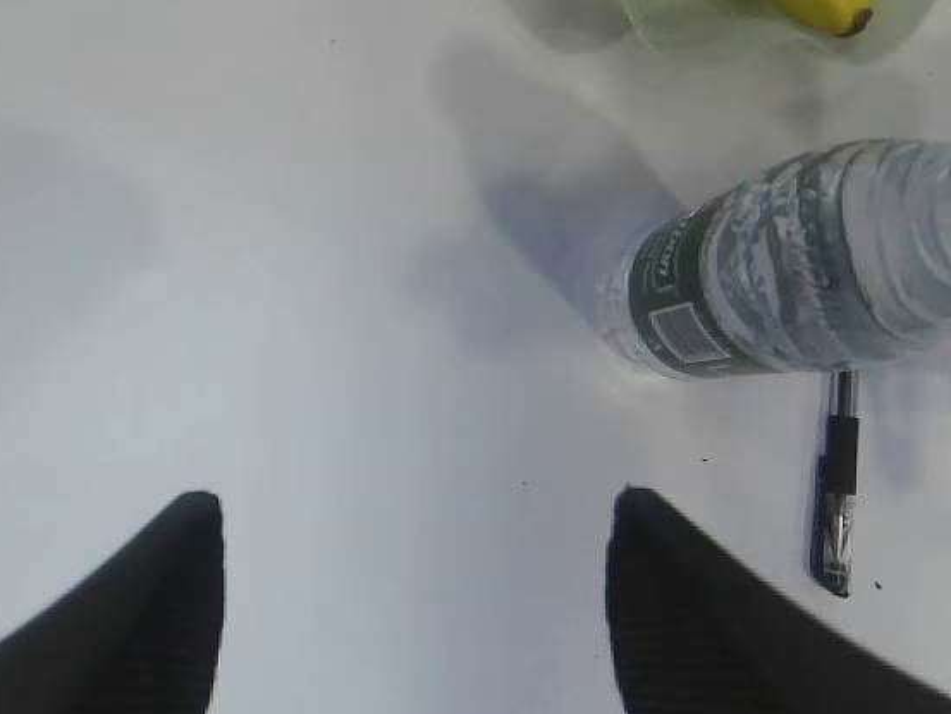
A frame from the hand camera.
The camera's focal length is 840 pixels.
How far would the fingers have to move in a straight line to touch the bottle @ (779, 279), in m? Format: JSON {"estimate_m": 0.144}
